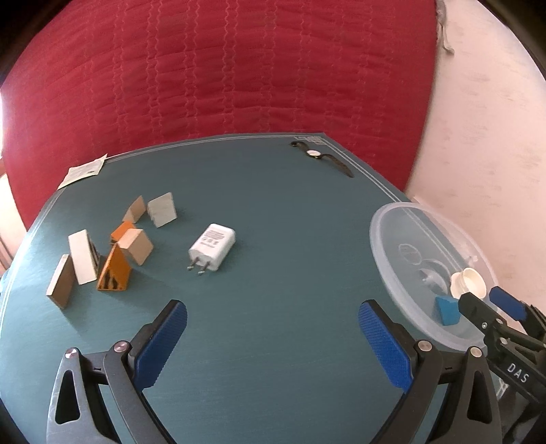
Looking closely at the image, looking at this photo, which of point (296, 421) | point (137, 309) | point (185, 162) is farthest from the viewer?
point (185, 162)

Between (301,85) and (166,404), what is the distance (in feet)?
2.220

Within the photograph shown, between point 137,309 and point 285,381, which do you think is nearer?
point 285,381

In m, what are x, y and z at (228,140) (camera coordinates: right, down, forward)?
(-0.113, -0.242, 0.467)

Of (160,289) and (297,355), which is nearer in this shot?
(297,355)

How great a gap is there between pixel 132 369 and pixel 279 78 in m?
0.620

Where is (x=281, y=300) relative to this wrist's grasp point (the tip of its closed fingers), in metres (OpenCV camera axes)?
(0.007, 0.019, 0.054)

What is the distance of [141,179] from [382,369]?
448mm

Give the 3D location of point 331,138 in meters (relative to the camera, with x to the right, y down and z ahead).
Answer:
(0.183, -0.323, 0.597)

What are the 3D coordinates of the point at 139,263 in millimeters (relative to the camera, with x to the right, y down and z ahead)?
(-145, 25, 194)

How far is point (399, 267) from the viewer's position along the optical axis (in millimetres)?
217

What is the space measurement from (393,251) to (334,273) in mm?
91

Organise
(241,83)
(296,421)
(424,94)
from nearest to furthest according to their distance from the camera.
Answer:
1. (296,421)
2. (241,83)
3. (424,94)

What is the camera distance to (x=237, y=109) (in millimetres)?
478

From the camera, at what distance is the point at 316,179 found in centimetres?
35.3

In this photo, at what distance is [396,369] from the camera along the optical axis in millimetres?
62

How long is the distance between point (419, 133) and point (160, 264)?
0.985 meters

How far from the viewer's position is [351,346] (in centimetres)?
15.4

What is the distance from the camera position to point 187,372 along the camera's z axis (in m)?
0.129

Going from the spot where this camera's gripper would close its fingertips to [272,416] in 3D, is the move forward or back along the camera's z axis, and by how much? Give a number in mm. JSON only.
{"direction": "back", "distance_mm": 19}

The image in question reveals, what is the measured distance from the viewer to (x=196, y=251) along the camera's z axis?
192mm

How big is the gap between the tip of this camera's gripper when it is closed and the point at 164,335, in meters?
0.072

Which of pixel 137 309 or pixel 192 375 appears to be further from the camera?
pixel 137 309

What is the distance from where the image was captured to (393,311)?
0.585ft

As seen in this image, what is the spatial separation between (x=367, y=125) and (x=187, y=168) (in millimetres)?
589

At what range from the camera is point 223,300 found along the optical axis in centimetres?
18.0

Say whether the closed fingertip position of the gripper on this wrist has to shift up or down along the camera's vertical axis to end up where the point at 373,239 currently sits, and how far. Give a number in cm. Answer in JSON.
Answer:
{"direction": "up", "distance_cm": 3.6}
